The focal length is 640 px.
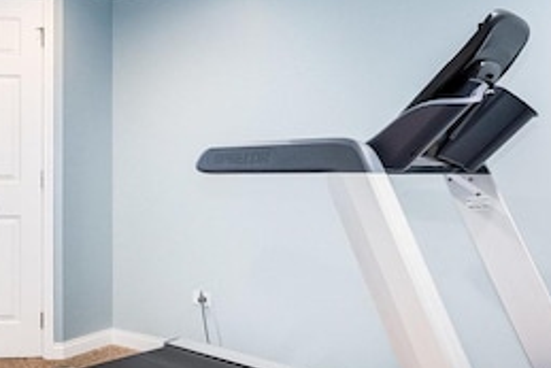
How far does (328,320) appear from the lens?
3.33 metres

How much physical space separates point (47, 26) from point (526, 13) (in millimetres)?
2494

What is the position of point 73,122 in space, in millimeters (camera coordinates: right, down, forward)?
(-1249, -382, 3799)

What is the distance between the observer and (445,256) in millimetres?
3047

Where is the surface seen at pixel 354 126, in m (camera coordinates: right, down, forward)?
(0.35, -0.28, 3.27)

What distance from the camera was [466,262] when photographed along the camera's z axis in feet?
9.94

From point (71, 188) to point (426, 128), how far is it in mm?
2627

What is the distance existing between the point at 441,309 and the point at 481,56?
667mm

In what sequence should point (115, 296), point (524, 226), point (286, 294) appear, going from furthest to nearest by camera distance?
1. point (115, 296)
2. point (286, 294)
3. point (524, 226)

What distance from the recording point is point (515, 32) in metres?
1.89

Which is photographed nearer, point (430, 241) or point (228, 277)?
point (430, 241)

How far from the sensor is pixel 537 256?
2893 millimetres

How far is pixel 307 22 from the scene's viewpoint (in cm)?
340

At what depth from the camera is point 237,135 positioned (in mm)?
3600

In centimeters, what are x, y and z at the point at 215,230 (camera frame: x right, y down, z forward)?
(-35, 26, 366)

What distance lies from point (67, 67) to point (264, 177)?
1.41 meters

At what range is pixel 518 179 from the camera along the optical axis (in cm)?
293

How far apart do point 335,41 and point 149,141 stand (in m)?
1.30

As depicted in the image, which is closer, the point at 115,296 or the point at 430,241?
the point at 430,241

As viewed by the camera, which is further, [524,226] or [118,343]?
[118,343]

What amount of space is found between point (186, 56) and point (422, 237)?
1.68m

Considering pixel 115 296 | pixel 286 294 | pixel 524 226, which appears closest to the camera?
pixel 524 226

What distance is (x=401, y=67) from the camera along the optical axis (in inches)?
125
